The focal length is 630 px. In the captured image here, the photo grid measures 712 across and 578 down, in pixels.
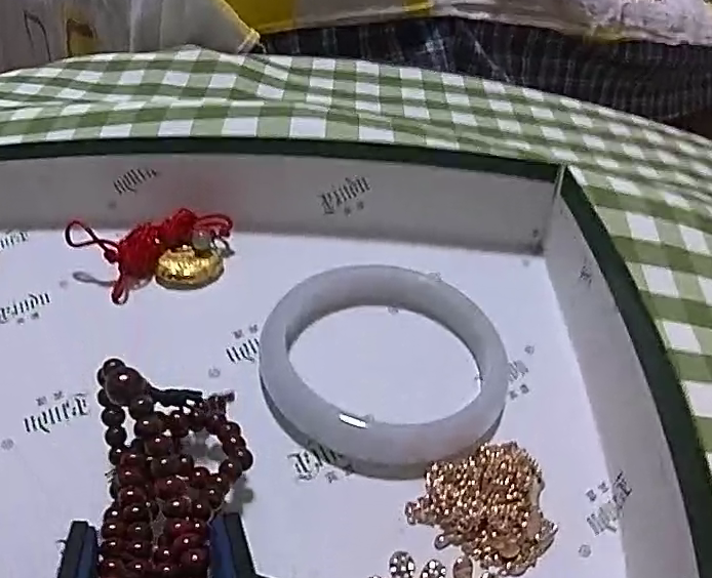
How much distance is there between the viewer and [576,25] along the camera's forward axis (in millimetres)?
654

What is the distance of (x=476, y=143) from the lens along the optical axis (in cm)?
27.4

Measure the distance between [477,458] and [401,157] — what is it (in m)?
0.103

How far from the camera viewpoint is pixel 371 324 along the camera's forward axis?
0.617 feet

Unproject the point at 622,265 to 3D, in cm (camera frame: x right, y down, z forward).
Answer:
(7.8, -0.9, 17.1)

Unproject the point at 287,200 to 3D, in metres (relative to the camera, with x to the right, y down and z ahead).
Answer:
(-0.023, -0.030, 0.215)

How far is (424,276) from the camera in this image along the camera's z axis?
194mm

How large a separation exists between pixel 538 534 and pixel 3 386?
0.147m

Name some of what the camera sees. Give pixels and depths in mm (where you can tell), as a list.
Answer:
- gold chain (481, 504)
- dark red bead bracelet (163, 504)
- shallow white tray (604, 340): 174 mm
- white jade bangle (379, 366)

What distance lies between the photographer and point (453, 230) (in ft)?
0.727

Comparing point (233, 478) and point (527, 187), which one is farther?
point (527, 187)

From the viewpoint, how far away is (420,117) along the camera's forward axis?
1.183 feet

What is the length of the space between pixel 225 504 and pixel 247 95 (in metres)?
0.270

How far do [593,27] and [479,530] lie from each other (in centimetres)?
70.9

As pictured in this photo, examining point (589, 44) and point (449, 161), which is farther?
point (589, 44)

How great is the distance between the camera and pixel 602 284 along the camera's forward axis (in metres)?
0.179

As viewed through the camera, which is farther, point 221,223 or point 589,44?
point 589,44

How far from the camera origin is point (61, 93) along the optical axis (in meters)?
0.333
